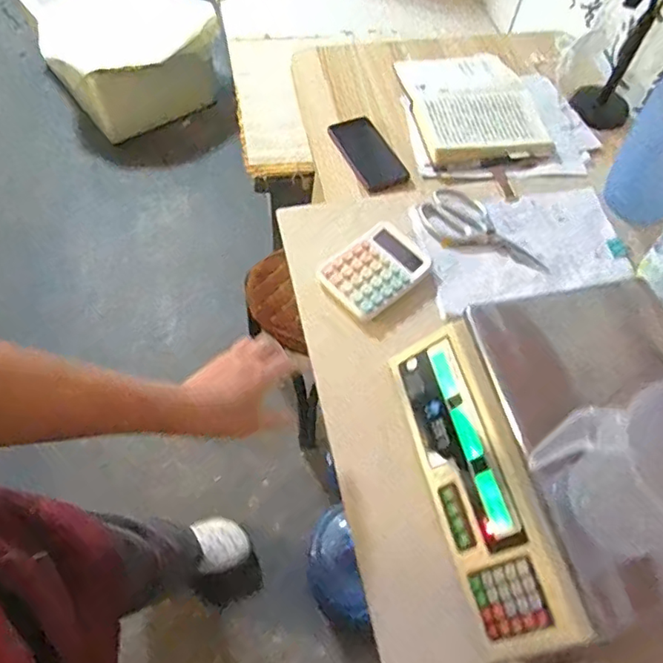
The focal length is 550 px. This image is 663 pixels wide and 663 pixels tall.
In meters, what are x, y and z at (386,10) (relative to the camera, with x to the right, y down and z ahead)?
(0.175, -1.032, 1.779)

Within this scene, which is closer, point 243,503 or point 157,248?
point 243,503

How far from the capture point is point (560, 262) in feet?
2.648

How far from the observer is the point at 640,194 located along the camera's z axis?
787mm

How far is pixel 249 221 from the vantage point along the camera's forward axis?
1703 millimetres

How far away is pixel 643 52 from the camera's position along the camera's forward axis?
1101 mm

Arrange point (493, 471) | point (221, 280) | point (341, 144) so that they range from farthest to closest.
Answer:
point (221, 280), point (341, 144), point (493, 471)

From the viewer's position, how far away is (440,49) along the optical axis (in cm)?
111.5

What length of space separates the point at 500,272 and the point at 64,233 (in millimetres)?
1562

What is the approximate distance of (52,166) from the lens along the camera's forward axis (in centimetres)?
200.9

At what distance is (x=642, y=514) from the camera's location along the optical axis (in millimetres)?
484

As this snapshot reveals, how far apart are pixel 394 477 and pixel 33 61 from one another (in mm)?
2591

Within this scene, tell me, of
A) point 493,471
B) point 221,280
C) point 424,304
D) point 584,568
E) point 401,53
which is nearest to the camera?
point 584,568

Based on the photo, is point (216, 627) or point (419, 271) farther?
point (216, 627)

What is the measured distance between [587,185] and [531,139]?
12.0 centimetres

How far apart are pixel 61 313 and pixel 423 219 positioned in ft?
4.336

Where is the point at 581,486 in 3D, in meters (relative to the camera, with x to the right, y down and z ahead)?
(0.237, 0.146, 0.523)

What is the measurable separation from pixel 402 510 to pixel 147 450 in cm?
92.9

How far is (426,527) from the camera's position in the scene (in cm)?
59.5

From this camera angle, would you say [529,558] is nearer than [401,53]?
Yes

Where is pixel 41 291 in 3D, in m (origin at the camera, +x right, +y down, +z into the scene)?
(-0.922, -0.126, 1.761)

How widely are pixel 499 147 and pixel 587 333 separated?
40.3 cm

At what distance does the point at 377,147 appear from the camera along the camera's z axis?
0.918 m
